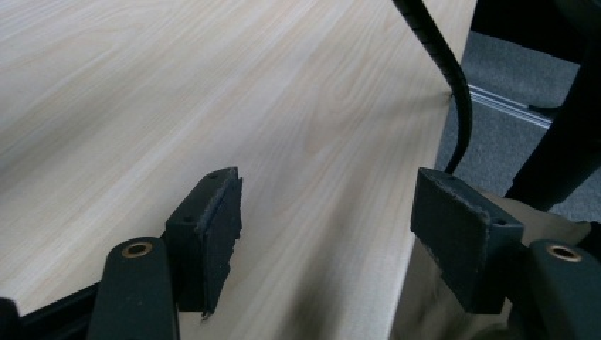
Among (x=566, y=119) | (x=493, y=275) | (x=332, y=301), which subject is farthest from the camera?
(x=566, y=119)

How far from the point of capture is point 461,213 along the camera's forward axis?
7.9 centimetres

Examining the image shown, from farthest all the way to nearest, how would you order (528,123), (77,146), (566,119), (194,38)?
(528,123), (566,119), (194,38), (77,146)

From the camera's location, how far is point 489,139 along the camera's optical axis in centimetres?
107.8

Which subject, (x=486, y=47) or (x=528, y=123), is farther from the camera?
(x=486, y=47)

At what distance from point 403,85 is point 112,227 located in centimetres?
20.0

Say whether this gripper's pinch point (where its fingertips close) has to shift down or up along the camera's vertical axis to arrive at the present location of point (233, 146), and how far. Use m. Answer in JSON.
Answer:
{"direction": "up", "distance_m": 0.021}

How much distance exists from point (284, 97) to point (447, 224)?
0.143 metres

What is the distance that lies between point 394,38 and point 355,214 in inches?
6.64

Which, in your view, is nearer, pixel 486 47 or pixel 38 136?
pixel 38 136

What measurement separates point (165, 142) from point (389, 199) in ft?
0.420

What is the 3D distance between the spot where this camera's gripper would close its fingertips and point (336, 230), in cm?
4.7

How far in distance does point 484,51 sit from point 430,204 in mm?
1597

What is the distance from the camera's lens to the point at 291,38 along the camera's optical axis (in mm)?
239

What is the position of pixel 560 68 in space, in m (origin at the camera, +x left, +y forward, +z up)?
(-1.160, 1.362, 0.454)

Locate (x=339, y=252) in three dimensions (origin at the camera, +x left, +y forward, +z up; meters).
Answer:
(-0.019, 0.147, -0.040)

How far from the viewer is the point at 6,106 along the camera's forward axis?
0.576 feet

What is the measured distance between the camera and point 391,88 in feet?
0.714

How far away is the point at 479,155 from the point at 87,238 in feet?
3.744

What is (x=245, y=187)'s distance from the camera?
0.162 meters

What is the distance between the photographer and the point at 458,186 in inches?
3.45

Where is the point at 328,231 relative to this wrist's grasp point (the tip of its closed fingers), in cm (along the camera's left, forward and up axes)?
(-0.4, 3.9, -2.3)

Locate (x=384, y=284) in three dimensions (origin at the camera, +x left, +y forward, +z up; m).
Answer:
(-0.039, 0.141, -0.052)

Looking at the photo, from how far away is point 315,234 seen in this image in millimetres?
151

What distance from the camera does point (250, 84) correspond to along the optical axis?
0.206 m

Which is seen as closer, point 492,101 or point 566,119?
point 566,119

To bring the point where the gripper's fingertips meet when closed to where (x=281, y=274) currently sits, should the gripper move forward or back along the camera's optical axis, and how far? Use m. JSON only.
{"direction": "forward", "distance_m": 0.026}
